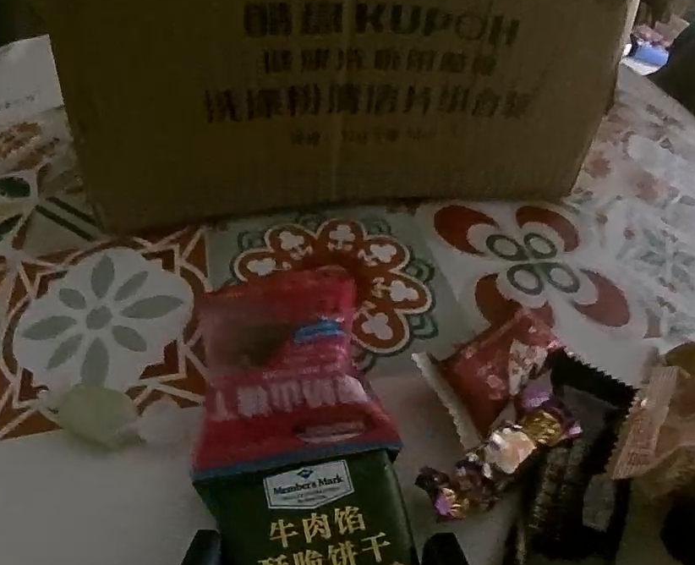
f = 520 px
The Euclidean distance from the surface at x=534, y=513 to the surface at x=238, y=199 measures 0.165 m.
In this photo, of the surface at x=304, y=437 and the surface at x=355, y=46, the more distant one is the surface at x=355, y=46.
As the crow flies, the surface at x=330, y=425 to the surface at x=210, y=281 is 0.095 m.
